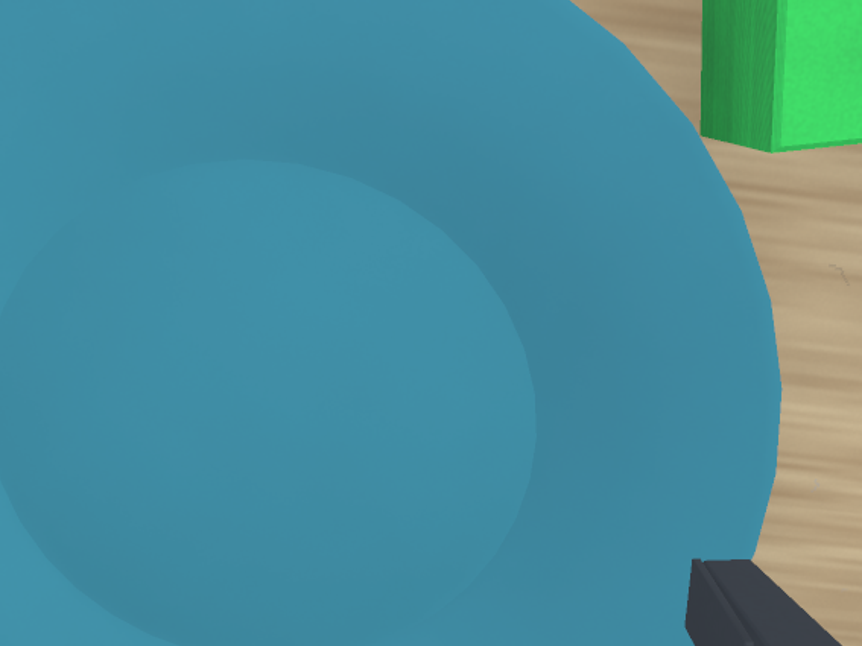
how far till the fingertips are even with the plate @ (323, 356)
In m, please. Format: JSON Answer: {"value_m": 0.056}
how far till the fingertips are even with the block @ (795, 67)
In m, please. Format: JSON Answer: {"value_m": 0.026}
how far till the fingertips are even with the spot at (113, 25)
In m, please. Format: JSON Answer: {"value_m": 0.046}
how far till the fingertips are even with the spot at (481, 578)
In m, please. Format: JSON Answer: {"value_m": 0.056}
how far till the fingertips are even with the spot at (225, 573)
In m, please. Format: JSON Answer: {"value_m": 0.057}
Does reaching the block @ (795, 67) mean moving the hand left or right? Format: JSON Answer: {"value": "right"}
